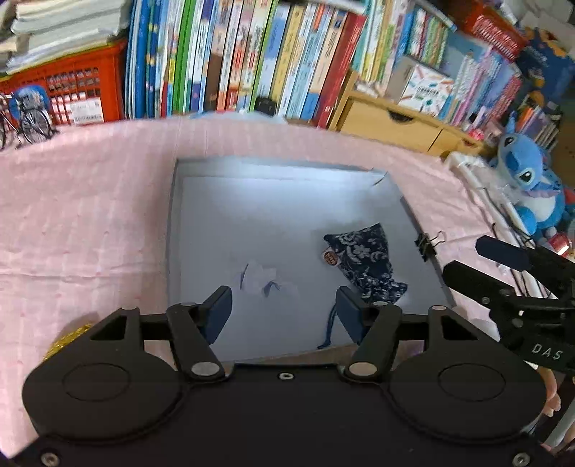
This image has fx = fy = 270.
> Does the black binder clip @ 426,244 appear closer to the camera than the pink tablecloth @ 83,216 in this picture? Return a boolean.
False
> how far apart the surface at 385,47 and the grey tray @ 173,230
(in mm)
~483 mm
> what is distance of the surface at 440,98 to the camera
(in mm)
~443 mm
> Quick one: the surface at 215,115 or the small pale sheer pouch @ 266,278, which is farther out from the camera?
The surface at 215,115
